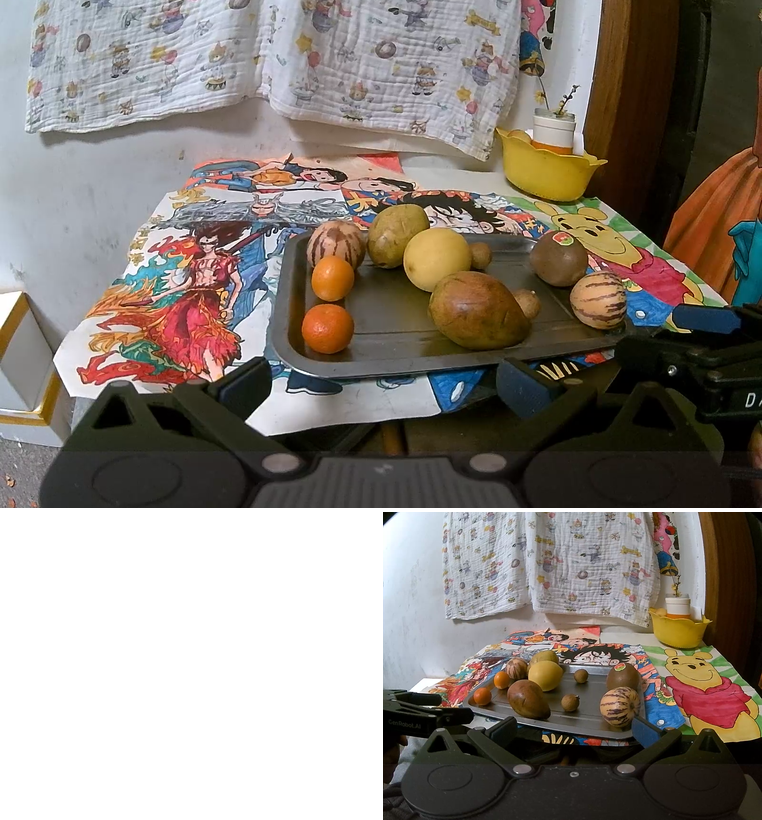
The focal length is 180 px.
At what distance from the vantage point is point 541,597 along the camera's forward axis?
563mm

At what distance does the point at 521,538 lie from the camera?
50.4cm

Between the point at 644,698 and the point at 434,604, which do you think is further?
the point at 434,604

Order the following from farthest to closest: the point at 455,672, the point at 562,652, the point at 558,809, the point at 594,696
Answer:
the point at 455,672 → the point at 562,652 → the point at 594,696 → the point at 558,809

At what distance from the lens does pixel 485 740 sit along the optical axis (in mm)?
73

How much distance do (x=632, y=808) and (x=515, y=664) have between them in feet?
1.16

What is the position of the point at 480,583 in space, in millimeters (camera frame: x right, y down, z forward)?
(-410, -399, 621)

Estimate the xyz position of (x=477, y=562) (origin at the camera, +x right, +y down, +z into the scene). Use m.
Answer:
(-0.425, -0.493, 0.570)

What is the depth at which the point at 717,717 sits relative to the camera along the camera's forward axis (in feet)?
0.71

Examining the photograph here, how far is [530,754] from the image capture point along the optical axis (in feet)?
0.70

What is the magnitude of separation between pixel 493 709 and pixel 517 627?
1.692 feet

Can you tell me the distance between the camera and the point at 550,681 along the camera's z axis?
307mm

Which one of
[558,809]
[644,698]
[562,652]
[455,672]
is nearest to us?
[558,809]

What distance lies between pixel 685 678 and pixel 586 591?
1.437ft

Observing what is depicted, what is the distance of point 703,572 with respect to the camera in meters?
0.43

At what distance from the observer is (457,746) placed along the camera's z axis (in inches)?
2.38

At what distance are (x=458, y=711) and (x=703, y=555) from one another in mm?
784

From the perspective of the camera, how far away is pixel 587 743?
0.682ft

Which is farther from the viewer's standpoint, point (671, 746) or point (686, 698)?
point (686, 698)

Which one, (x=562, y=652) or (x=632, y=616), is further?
(x=632, y=616)

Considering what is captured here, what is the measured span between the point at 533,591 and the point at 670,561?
20.21 inches

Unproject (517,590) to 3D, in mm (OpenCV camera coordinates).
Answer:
(-219, -324, 600)

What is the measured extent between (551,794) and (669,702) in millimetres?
234
